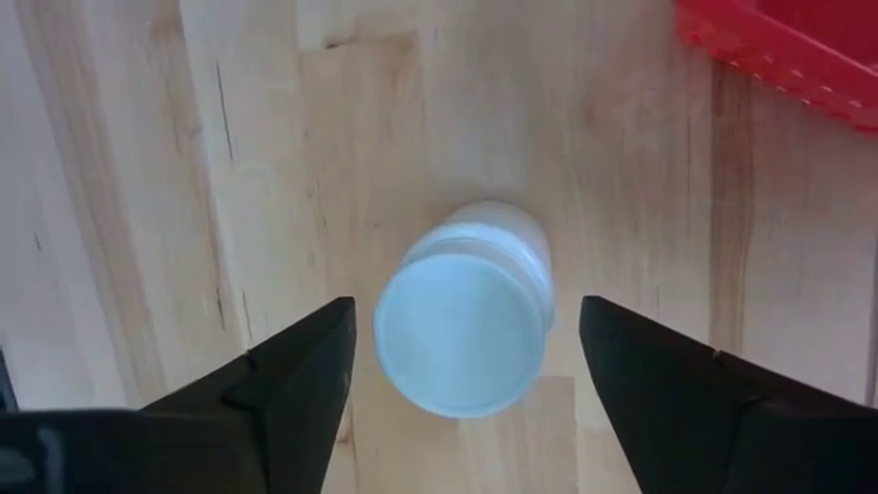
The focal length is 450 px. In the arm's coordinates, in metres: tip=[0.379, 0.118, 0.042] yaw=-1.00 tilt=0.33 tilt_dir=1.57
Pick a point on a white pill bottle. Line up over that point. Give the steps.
White pill bottle: pixel (464, 327)
Where the gripper would land: (480, 320)
Error right in the picture ~ 0.001 m
Error up in the picture ~ 0.005 m
Picture right, in the arm's axes = (cos(yaw), sin(yaw)) = (cos(-1.00), sin(-1.00)) = (0.540, -0.841)
Picture up, in the arm's axes = (-sin(yaw), cos(yaw)) = (0.841, 0.540)
Move = error right * picture right + error up * picture up = 0.001 * (0.540, -0.841) + 0.005 * (0.841, 0.540) = (0.005, 0.002) m
Target = tip + move = (0.379, 0.118) + (0.005, 0.002) = (0.384, 0.120) m
Length of the move = sqrt(0.005**2 + 0.002**2) = 0.005 m
Lined up before the move (within 0.02 m)? 0.005 < 0.02, so yes
